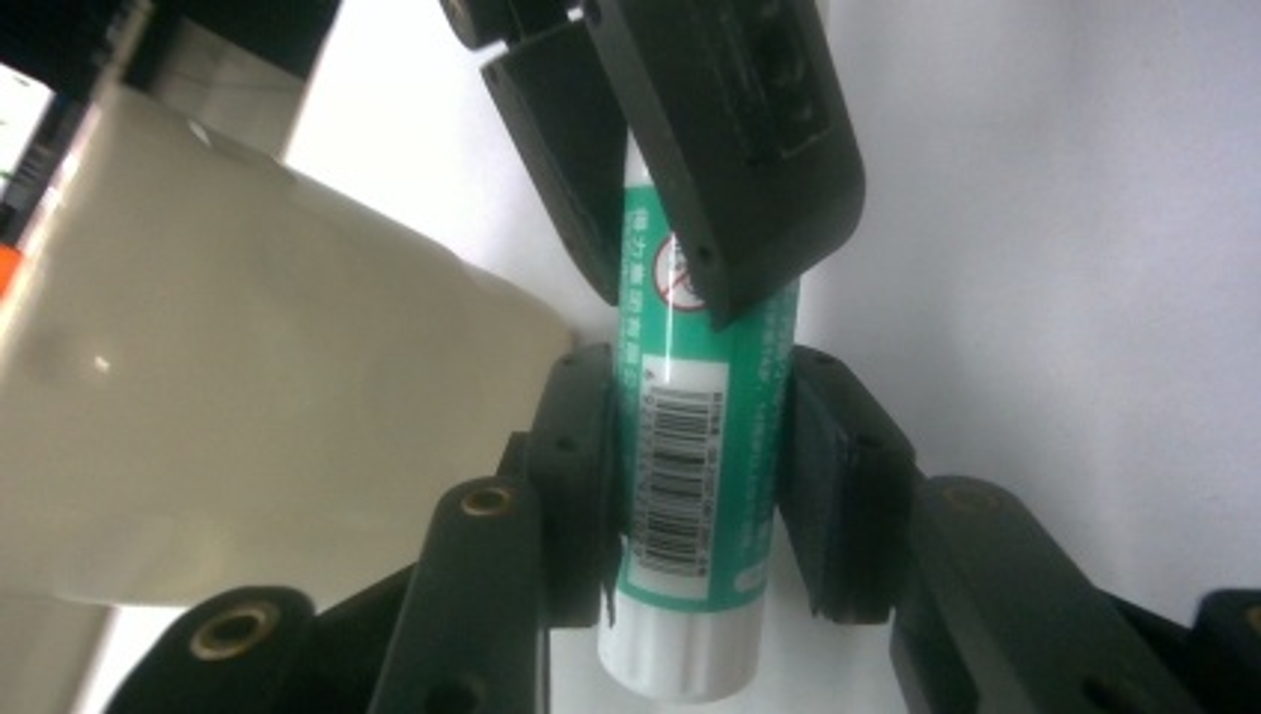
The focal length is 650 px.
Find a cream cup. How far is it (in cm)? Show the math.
Position in the image: (224, 415)
Edges: (146, 601), (344, 211)
Span in pixels = √((344 - 146)² + (601 - 211)²) = 437 px
Physical span ≈ 7.3 cm
Distance from the camera = focal length × physical span / span in pixels = 650 × 7.3 / 437 = 10.9 cm
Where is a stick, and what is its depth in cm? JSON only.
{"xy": [700, 447], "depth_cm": 7.7}
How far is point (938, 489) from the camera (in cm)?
7.1
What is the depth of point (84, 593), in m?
0.096
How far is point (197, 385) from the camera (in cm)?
10.0
